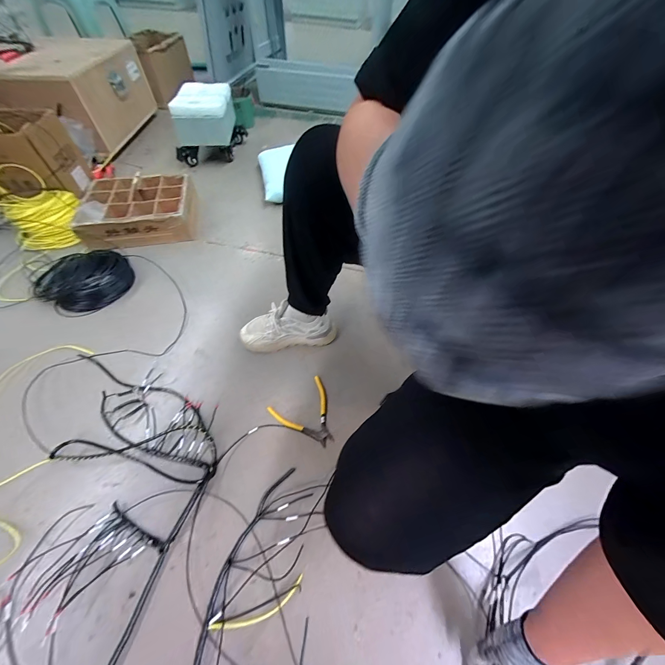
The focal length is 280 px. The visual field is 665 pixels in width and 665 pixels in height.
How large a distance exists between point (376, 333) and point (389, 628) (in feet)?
1.790

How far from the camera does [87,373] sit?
64.1 cm

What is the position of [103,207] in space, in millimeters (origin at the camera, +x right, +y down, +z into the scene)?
(-736, -400, 898)

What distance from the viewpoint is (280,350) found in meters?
0.743

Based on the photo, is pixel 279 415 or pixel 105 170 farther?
pixel 105 170

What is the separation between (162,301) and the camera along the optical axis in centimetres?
81.2

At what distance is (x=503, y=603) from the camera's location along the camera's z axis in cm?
46.3

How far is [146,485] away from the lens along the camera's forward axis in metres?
0.560

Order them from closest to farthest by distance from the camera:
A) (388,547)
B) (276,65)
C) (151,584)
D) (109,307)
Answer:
(388,547), (151,584), (109,307), (276,65)

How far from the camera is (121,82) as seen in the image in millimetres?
1226

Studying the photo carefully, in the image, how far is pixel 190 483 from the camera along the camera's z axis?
0.552 m

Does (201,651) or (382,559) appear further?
(201,651)

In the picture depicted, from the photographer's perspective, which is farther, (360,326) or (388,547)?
(360,326)

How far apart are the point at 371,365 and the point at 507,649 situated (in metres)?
0.487

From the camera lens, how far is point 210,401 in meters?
0.660

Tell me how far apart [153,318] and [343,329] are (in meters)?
0.534

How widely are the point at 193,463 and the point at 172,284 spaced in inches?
20.65

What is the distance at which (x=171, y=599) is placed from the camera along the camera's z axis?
471 millimetres

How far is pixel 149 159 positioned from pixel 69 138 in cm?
26.9

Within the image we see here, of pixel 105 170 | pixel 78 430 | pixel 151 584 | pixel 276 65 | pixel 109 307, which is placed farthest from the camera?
pixel 276 65

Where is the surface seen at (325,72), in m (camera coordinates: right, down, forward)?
(-0.038, -1.478, 1.594)

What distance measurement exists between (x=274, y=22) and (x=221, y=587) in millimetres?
2663

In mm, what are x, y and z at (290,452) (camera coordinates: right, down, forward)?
(-92, 260, 608)
